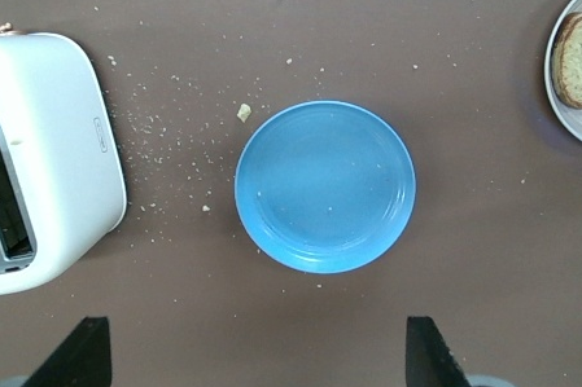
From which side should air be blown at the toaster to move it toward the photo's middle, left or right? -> left
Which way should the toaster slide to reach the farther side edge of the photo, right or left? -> right
